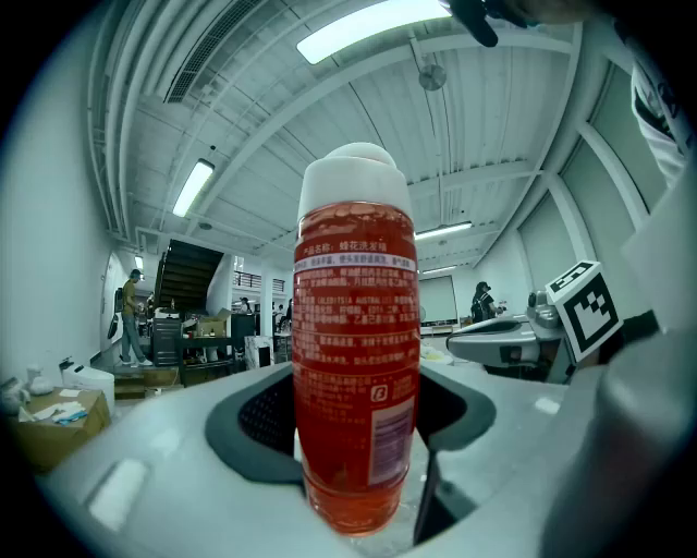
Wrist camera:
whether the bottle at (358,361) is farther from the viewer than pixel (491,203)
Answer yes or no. No
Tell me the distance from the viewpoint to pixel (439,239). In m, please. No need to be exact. Pixel (439,239) sits about 3.46 meters away.
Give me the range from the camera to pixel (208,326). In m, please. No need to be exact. I'd estimate 2.38 meters.
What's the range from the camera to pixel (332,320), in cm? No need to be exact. It's about 6 centimeters away.
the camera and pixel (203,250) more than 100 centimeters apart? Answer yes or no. Yes
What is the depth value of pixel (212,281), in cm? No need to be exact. The camera is 352 centimeters from pixel (212,281).
